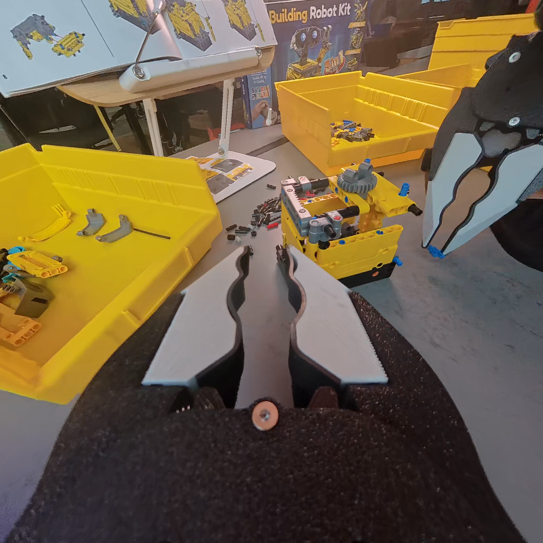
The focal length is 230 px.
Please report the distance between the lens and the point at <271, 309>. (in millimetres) 223
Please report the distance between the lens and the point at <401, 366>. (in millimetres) 67
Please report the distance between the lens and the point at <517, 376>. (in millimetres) 167
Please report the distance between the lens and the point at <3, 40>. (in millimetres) 187
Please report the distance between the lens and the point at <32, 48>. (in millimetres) 197
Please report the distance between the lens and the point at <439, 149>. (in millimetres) 208
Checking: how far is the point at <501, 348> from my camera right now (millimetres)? 181
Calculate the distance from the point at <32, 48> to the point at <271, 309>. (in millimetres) 310
